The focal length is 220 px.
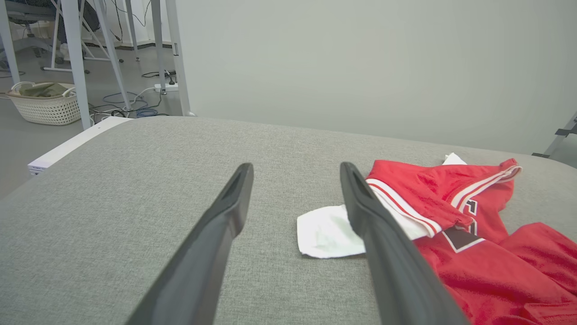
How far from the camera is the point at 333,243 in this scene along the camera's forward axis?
22.5cm

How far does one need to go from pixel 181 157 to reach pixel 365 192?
31.3 cm

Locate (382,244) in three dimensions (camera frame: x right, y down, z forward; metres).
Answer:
(0.029, 0.028, 0.068)

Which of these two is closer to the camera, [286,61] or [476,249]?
[476,249]

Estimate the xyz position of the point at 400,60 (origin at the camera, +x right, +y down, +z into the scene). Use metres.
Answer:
(0.304, -0.257, 0.585)

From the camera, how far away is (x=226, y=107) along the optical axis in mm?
724

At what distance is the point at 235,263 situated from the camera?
20.7 cm

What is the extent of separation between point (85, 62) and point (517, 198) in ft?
9.775

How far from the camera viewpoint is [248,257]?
21.2 centimetres

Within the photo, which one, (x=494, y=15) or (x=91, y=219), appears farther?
(x=494, y=15)

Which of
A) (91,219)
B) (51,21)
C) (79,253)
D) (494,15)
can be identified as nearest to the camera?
(79,253)

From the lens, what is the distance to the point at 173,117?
1.553ft

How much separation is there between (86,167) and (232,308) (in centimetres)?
29.3

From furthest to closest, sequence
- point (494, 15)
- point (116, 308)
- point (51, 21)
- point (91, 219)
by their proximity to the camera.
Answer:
1. point (51, 21)
2. point (494, 15)
3. point (91, 219)
4. point (116, 308)

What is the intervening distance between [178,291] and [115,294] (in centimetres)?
18.7

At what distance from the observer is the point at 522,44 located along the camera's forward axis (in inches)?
20.68

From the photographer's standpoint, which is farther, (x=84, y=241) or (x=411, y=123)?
(x=411, y=123)

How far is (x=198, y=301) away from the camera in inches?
2.14

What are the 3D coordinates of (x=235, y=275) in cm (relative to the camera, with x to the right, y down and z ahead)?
(-4.7, 10.9, 19.7)

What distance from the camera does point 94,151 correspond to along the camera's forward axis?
0.342 m

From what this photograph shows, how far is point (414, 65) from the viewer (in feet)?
1.929

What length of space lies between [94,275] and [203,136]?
25.2 centimetres

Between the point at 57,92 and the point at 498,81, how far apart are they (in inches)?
70.28
